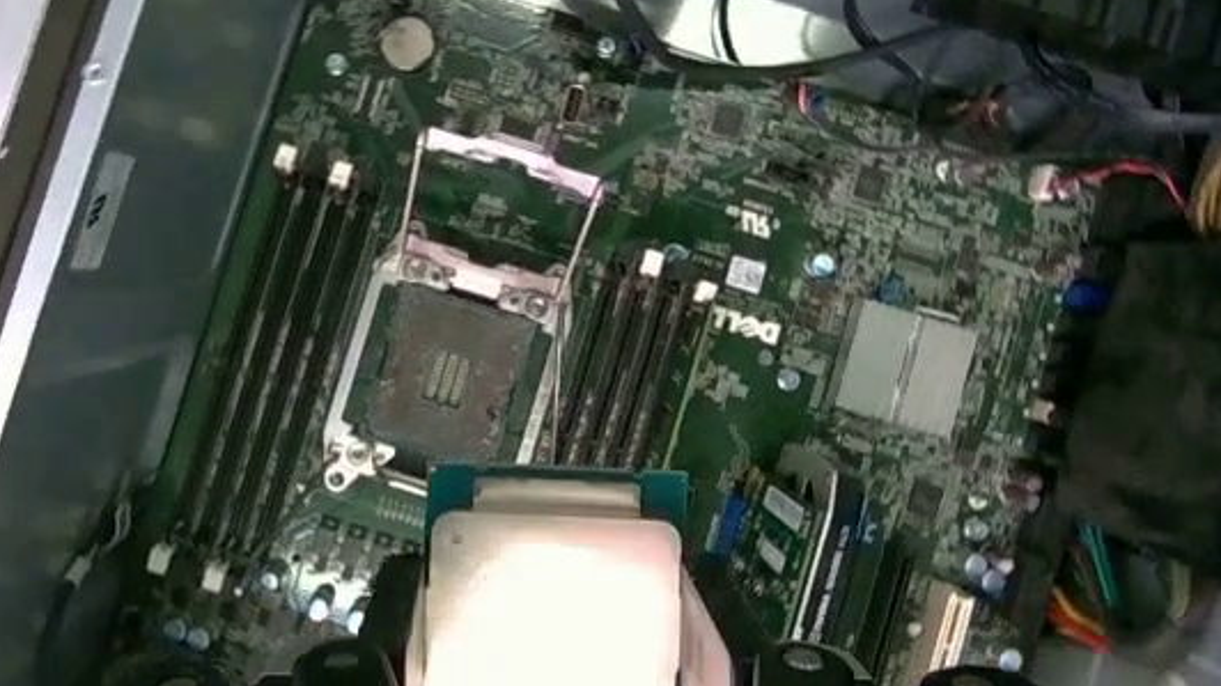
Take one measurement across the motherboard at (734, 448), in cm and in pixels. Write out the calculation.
Actual size ~ 30.8 cm
Edges: (218, 292), (1015, 533)
Size in pixels = sqrt((1015 - 218)**2 + (533 - 292)**2) = 833 px
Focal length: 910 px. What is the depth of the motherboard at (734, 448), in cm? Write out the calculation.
Depth = focal length * actual size / size in pixels = 910 * 30.8 / 833 = 33.6 cm
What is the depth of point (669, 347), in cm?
33.2
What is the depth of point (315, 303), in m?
0.335
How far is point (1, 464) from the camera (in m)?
0.199
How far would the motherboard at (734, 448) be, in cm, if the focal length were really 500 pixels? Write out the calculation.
Depth = focal length * actual size / size in pixels = 500 * 30.8 / 833 = 18.5 cm
